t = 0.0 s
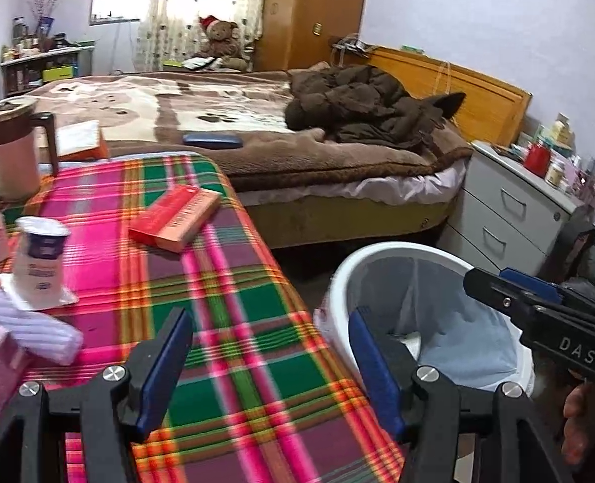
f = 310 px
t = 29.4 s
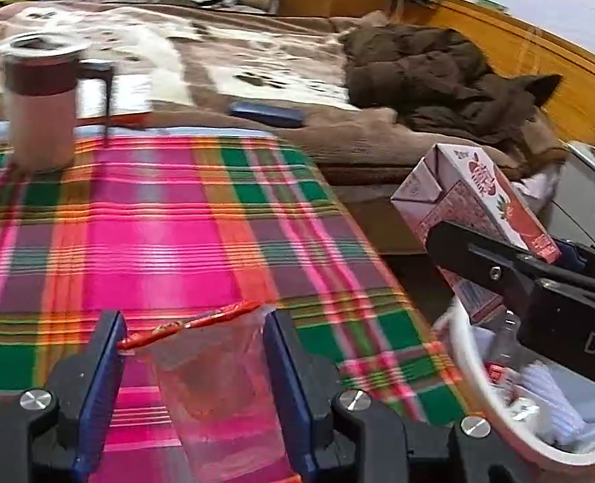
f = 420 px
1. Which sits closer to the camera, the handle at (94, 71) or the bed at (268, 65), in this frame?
The handle is in front.
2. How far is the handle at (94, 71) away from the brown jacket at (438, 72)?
About 34.0 inches.
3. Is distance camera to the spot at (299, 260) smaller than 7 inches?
no
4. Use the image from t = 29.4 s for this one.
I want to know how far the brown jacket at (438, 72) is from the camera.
37.2 inches or so.
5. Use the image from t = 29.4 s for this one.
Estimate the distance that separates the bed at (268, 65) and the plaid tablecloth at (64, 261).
Somewhere around 39.3 inches.
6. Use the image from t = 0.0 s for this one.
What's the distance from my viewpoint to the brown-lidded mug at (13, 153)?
I'd estimate 9.8 inches.
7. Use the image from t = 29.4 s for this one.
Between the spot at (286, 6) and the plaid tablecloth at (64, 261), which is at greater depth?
The spot at (286, 6) is further.
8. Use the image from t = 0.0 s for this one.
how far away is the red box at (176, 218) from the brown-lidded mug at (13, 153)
I get 9.7 inches.
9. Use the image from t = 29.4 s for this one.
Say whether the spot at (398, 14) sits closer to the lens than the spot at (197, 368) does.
no
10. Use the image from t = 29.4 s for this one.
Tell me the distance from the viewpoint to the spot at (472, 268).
Approximately 5.7 inches.
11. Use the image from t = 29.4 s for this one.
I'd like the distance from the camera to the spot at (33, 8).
Roughly 48.0 inches from the viewpoint.
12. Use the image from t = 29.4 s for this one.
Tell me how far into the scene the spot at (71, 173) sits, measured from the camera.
I'd estimate 14.4 inches.
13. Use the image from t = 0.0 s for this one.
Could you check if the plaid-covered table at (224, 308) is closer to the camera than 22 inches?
yes
